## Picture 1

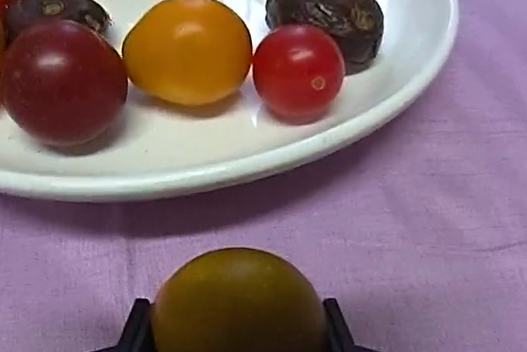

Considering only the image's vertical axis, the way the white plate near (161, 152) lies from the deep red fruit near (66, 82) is down.
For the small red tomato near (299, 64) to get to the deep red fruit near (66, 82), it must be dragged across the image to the left.
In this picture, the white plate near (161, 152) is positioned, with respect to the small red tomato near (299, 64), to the left.
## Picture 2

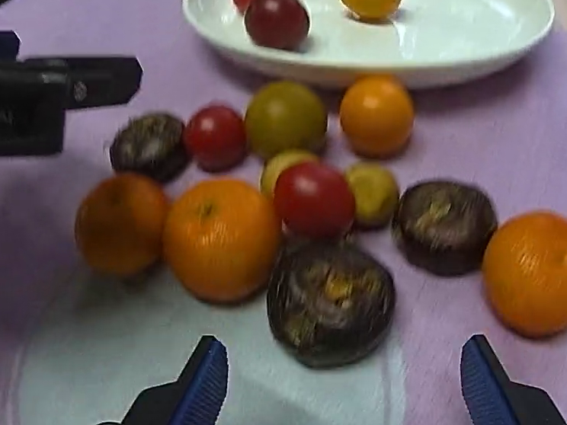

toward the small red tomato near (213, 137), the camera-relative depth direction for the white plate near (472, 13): closer
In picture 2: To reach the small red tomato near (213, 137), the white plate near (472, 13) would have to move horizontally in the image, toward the left.
